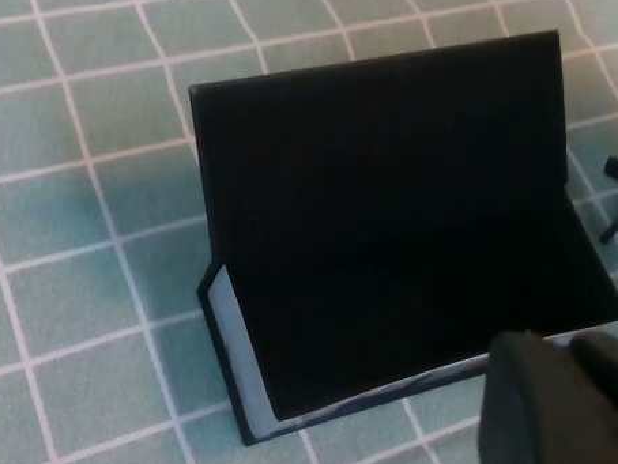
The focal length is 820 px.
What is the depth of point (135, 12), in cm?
41.0
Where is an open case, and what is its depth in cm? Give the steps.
Position in the image: (396, 211)
Edges: (208, 269), (566, 181)
Span in the image = √((566 − 208)² + (269 − 181)²) = 369 px
Real span ≈ 15.6 cm
Depth = focal length × real span / span in the image = 820 × 15.6 / 369 = 34.7 cm
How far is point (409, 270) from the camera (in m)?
0.328
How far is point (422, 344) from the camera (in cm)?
31.6
